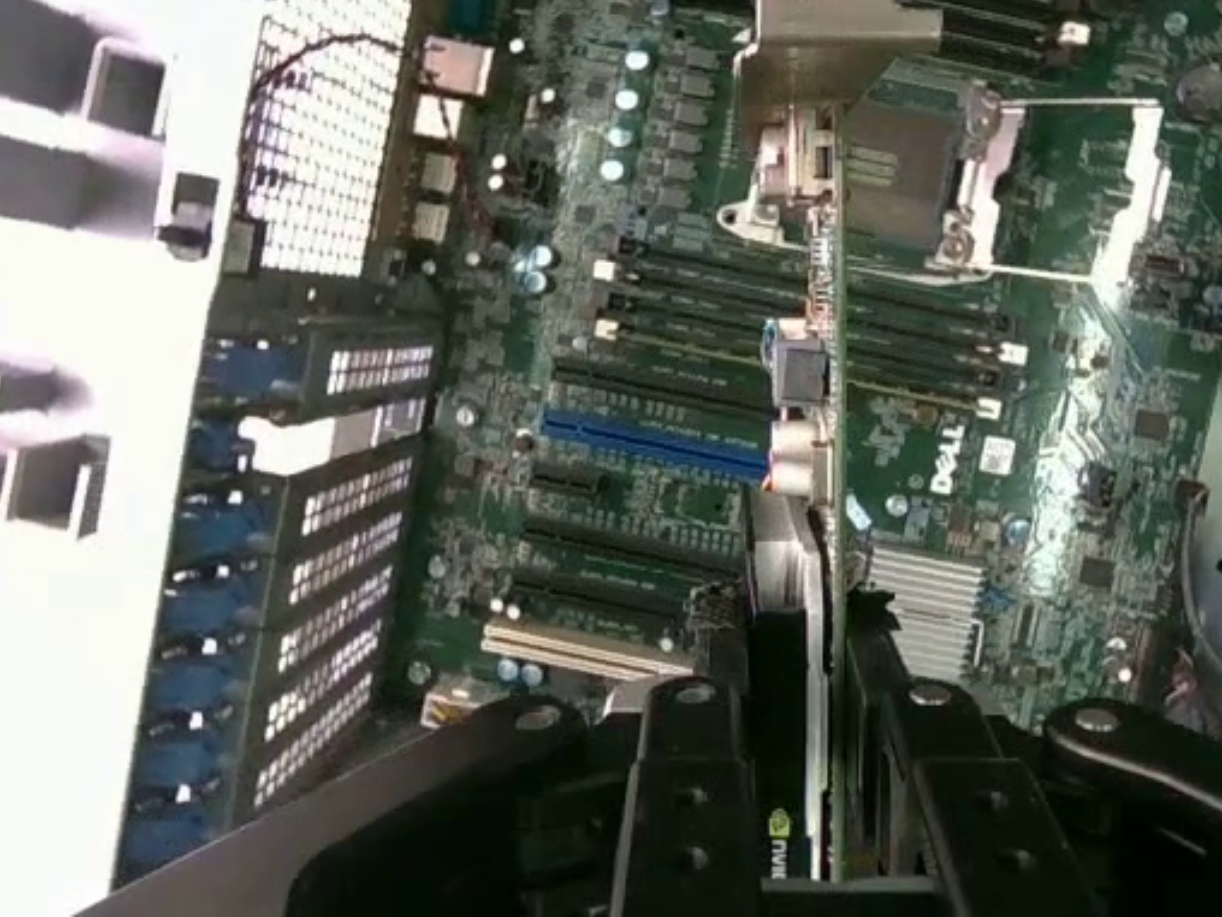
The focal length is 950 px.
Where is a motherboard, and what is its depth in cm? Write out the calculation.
Position in the image: (1054, 188)
Endpoints: (422, 278), (1211, 400)
Span in the image = sqrt((1211 - 422)**2 + (400 - 278)**2) = 798 px
Physical span ~ 29.2 cm
Distance = focal length * physical span / span in the image = 950 * 29.2 / 798 = 34.8 cm
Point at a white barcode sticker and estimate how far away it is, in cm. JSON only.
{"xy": [999, 448], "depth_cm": 34.5}
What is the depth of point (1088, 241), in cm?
34.3
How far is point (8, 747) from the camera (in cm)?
37.3
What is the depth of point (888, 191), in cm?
34.2
